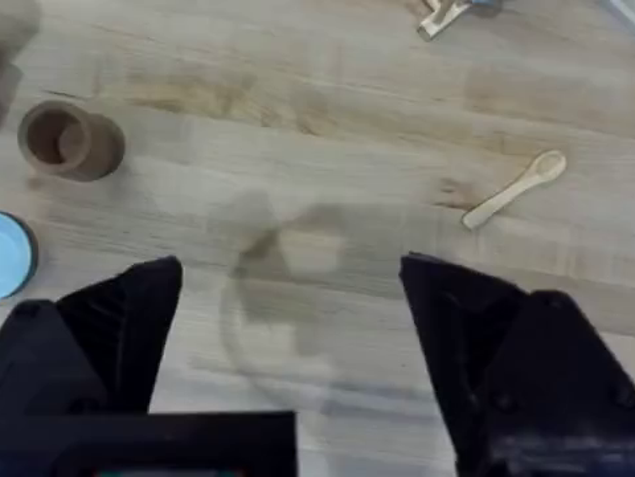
Taking depth into account, the spot at pixel x=307, y=403 and the spoon at x=516, y=188 are 27cm apart.
The spot at pixel x=461, y=61 lies at a distance from the spot at pixel x=527, y=49 of about 6cm.
The spot at pixel x=275, y=212 and the spot at pixel x=470, y=119 are 20cm apart.
From the spot at pixel x=240, y=369 to the spot at pixel x=609, y=167 it is 39cm.
Looking through the camera, the spoon at x=516, y=188 is about 46cm away.
Seen from the camera, the spot at pixel x=527, y=49 lies at a depth of 46cm.
